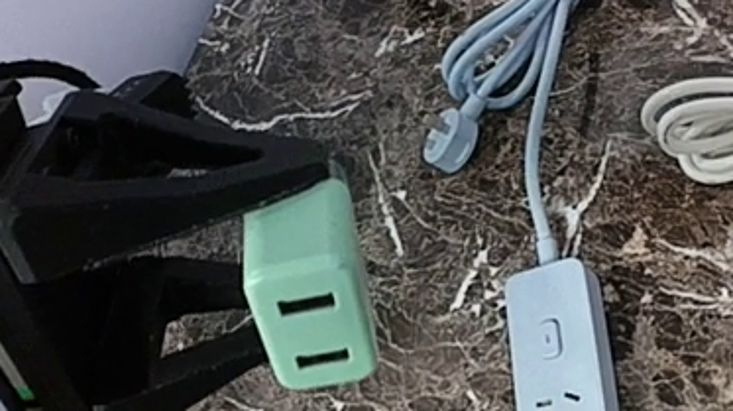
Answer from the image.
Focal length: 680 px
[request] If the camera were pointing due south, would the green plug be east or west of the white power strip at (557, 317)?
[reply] east
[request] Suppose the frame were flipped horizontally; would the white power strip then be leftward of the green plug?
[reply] yes
